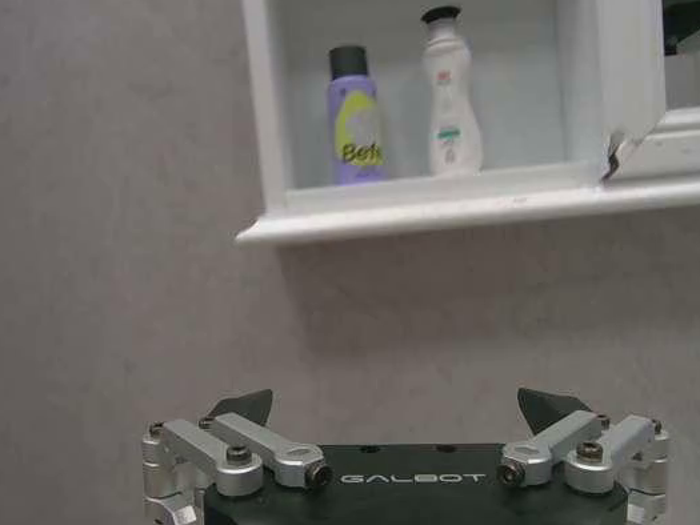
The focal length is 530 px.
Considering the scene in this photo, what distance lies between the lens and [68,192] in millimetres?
550

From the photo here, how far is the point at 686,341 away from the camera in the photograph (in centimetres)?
50.7

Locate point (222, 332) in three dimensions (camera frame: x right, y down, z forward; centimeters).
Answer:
(-13.2, 7.2, 54.5)

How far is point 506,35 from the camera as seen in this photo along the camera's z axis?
50.2cm

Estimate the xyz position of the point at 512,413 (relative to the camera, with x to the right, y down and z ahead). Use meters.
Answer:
(0.166, 0.155, 0.526)

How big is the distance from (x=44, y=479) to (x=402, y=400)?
0.40 meters

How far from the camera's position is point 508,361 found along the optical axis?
0.52 meters

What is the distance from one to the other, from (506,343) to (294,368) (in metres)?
0.22

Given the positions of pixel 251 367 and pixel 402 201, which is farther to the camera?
pixel 251 367

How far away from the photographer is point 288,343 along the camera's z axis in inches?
21.22

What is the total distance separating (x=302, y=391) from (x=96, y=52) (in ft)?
1.31

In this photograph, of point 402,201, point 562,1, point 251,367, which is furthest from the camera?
point 251,367

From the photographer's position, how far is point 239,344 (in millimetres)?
544

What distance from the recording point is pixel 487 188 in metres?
0.42

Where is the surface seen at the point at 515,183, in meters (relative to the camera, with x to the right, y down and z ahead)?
(0.131, -0.063, 0.412)

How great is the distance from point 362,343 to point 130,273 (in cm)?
25.0

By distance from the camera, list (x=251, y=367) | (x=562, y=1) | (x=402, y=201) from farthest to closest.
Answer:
(x=251, y=367) → (x=562, y=1) → (x=402, y=201)

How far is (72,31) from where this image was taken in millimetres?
538

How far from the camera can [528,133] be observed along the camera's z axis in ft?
1.65

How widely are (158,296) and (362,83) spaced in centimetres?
29.7

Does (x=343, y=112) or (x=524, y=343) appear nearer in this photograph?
(x=343, y=112)

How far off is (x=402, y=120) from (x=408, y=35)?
0.08 meters
